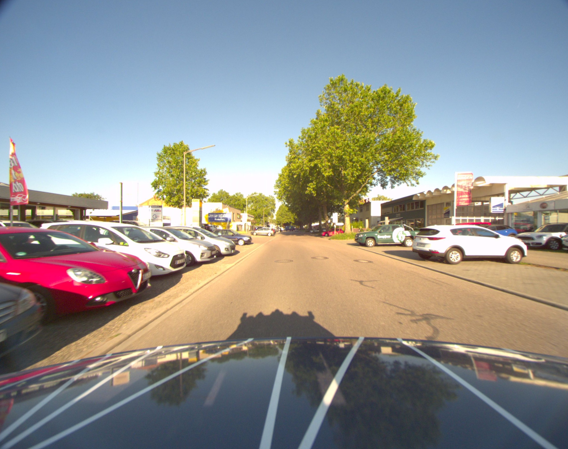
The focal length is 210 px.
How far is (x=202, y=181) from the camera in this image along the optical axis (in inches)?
1407

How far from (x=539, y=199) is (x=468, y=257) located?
730 inches

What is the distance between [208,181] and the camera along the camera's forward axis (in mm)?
36276

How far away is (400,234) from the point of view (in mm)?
16737

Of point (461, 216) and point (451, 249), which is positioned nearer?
point (451, 249)

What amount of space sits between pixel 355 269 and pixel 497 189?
21.2 metres

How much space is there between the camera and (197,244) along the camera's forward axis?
876cm

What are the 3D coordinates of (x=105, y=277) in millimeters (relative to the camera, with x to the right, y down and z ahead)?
(-3133, 933, 3839)

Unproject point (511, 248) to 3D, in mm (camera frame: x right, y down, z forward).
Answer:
(9548, 1002, 8762)

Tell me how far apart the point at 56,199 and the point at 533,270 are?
2779 cm

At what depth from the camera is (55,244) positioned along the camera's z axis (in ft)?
15.2

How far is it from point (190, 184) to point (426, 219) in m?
35.1

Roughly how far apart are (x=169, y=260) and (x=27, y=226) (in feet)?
42.6

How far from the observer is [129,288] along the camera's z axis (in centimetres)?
403

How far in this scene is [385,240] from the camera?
16.8m

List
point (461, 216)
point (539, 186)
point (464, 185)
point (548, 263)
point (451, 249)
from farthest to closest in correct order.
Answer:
point (461, 216) → point (539, 186) → point (464, 185) → point (548, 263) → point (451, 249)

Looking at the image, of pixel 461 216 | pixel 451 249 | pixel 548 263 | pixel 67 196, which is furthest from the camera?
pixel 461 216

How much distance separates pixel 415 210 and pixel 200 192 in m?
34.5

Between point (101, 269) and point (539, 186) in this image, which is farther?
point (539, 186)

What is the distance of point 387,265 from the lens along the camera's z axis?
1008 cm

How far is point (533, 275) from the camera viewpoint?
7.59 m

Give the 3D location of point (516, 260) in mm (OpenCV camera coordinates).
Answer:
(9874, 1525, 8828)

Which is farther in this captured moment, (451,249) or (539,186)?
(539,186)
